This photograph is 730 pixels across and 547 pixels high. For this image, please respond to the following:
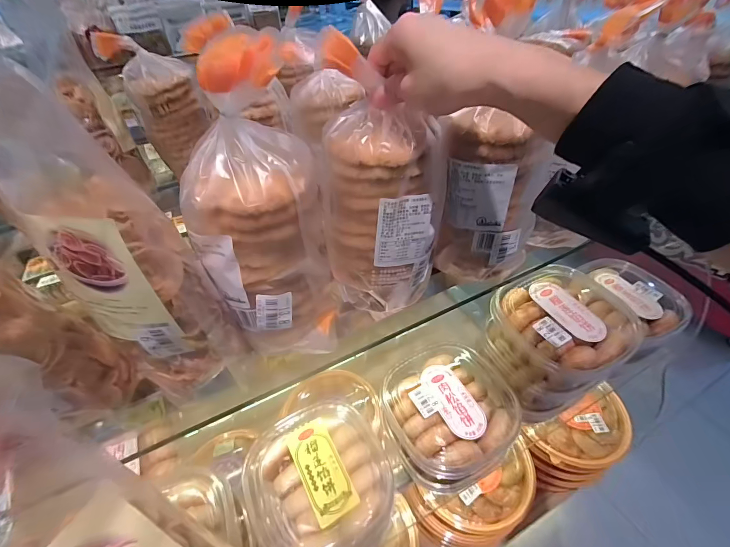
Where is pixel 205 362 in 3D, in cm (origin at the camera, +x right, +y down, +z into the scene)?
(-12.9, 7.2, 27.6)

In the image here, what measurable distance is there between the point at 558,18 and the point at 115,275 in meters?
0.697

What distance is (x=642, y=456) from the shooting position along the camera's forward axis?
1265 mm

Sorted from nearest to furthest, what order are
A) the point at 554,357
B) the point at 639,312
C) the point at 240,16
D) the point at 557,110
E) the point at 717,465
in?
the point at 557,110 < the point at 554,357 < the point at 639,312 < the point at 717,465 < the point at 240,16

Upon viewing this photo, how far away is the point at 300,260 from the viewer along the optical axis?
0.889 feet

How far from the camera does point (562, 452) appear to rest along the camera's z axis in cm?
69.0

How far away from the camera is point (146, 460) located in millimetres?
512

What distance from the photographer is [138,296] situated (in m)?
0.215

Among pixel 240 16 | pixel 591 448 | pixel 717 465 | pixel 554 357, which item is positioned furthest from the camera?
pixel 240 16

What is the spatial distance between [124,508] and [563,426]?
2.577 ft

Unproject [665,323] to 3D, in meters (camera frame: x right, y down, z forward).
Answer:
(0.484, 0.081, 0.548)

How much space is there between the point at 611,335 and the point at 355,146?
427mm

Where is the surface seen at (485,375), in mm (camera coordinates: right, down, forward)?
(179, 151, 507)

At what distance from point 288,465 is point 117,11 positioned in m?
2.034

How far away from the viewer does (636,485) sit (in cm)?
122.8

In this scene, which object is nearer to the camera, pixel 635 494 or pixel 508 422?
pixel 508 422

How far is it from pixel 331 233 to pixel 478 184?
0.142 meters

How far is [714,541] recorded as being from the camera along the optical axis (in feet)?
3.522

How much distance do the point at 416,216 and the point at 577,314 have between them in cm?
31.4

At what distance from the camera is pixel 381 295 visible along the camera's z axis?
337 mm

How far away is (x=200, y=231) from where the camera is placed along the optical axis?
0.829 ft

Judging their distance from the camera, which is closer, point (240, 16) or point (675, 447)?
point (675, 447)

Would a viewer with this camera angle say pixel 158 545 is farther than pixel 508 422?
No
